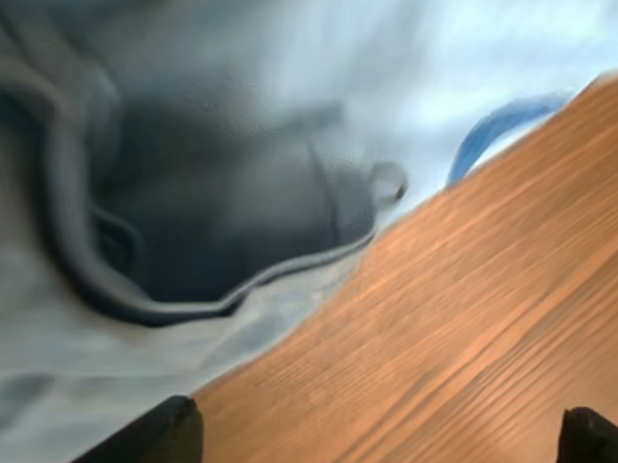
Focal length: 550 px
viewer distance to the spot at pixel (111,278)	11.2 centimetres.
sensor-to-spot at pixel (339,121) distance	16.7 centimetres.
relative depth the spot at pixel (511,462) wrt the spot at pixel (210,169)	12.8 centimetres.
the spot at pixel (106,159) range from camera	15.0 centimetres.
